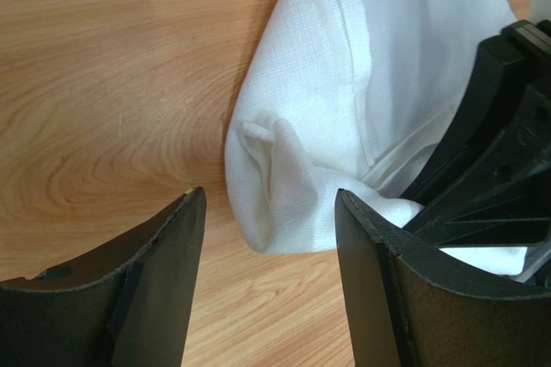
Give me the range from the camera to the cloth seen at column 392, row 3. Say it as you would aloud. twenty-three centimetres
Side offset from my fingertips to the cloth seen at column 392, row 3? Say it as you would aloud. seven centimetres right
